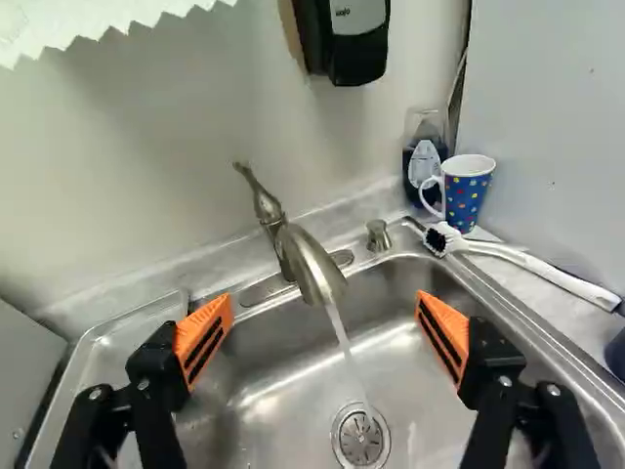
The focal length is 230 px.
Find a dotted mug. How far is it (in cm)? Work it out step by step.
Position in the image: (467, 173)
Endpoints: (427, 177), (483, 198)
Size in pixels = sqrt((483 - 427)**2 + (198 - 177)**2) = 60 px
Physical size ~ 10.8 cm
Distance from the camera = focal length * physical size / size in pixels = 230 * 10.8 / 60 = 41.4 cm
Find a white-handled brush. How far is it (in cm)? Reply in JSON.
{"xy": [443, 239], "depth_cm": 43.9}
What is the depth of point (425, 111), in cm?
44.0
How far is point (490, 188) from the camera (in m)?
0.457
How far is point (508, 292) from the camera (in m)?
0.381
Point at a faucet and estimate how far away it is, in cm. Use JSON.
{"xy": [307, 264], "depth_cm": 25.2}
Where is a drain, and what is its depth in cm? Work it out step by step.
Position in the image: (361, 444)
Endpoints: (331, 435), (389, 435)
Size in pixels = 389 - 331 = 58 px
Physical size ~ 11.3 cm
Distance from the camera = focal length * physical size / size in pixels = 230 * 11.3 / 58 = 44.8 cm
